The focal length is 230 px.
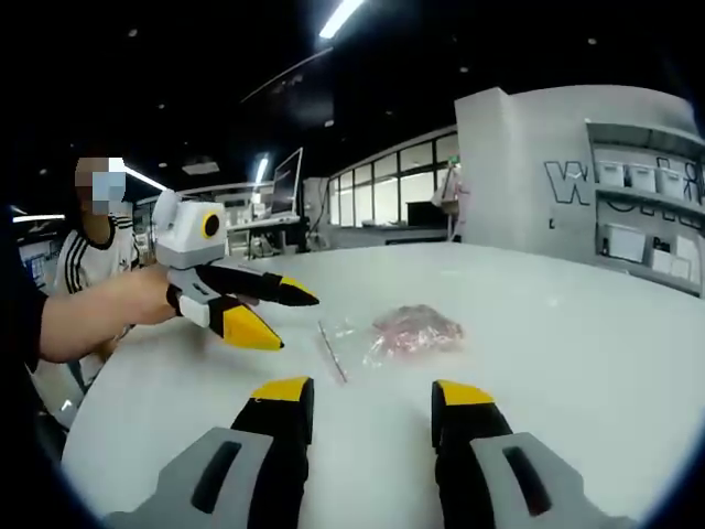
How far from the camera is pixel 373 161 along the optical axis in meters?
4.369

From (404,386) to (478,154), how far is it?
280.1cm

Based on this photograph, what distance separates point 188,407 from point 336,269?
1.520 feet

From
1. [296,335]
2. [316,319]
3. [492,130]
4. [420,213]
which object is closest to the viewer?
[296,335]

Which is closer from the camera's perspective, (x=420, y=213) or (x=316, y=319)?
(x=316, y=319)

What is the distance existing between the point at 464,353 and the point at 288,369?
15.4 cm

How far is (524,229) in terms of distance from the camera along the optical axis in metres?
2.016

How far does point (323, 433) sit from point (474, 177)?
9.290 ft

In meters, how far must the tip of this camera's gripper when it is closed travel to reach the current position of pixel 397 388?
0.037

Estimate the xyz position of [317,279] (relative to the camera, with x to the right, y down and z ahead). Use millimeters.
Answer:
(-98, 8, 466)

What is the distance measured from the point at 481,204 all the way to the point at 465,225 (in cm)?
34.2

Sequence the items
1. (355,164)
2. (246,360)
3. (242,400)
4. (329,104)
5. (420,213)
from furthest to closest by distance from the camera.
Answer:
1. (355,164)
2. (420,213)
3. (329,104)
4. (246,360)
5. (242,400)

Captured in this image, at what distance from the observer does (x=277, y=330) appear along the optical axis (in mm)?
242

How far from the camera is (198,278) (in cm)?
17.4

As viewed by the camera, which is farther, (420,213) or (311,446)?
(420,213)

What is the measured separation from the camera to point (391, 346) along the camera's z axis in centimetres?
19.9

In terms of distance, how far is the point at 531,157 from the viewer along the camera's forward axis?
69.36 inches

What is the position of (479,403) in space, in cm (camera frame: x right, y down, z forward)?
(4.8, 5.4, 7.9)

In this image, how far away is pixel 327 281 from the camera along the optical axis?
1.451ft

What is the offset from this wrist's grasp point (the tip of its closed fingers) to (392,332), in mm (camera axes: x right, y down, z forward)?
(13, -3, 80)

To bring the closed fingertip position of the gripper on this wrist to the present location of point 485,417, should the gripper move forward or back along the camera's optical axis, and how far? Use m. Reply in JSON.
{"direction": "back", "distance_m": 0.057}

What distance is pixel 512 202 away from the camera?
6.658 ft

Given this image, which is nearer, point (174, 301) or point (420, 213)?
point (174, 301)

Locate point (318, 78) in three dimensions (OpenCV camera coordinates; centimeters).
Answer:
(-15.6, -65.2, 55.2)

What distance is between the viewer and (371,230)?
2.725 meters

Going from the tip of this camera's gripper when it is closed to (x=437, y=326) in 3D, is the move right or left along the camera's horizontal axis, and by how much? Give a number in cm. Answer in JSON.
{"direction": "right", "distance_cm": 5.3}

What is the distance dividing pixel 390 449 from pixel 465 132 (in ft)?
9.945
